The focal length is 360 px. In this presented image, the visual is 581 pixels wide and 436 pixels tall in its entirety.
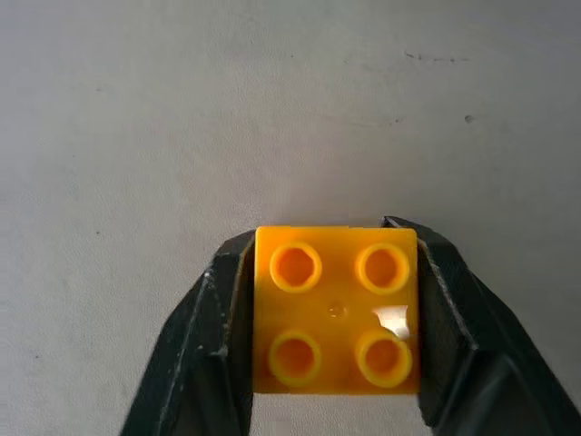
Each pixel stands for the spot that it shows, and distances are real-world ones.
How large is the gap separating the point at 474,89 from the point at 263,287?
0.088 m

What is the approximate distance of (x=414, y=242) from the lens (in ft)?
0.254

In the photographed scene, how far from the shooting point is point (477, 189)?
0.102 meters

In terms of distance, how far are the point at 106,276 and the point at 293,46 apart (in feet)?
0.295

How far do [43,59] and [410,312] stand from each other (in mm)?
133

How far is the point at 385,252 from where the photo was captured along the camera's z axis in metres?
0.075

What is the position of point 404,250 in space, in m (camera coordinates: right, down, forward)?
(0.024, 0.007, 0.077)

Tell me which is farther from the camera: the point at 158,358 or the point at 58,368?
the point at 58,368

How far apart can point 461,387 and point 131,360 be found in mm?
84

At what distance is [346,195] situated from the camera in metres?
0.102

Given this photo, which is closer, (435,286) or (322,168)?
(435,286)

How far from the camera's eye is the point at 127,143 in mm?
108

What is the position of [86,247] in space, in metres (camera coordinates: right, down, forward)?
(-0.060, 0.008, 0.105)

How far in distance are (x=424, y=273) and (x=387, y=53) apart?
0.236 feet

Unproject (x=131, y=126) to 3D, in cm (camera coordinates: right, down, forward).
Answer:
(-4.9, -2.8, 10.9)

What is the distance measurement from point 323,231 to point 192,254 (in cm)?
4.4

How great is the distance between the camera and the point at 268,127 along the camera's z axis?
10.8 centimetres

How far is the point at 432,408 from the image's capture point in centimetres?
6.7

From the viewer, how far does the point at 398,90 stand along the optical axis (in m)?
0.108

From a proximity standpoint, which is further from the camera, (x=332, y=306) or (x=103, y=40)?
(x=103, y=40)

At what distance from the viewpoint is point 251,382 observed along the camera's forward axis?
7.3cm
